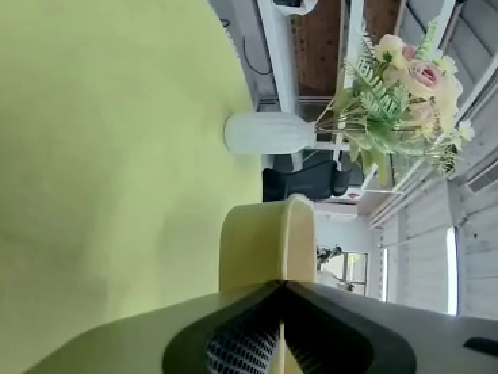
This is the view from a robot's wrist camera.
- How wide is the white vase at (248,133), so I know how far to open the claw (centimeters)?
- 5.7 cm
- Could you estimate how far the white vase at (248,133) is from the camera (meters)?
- 0.282 m
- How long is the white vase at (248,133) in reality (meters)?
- 0.127 m
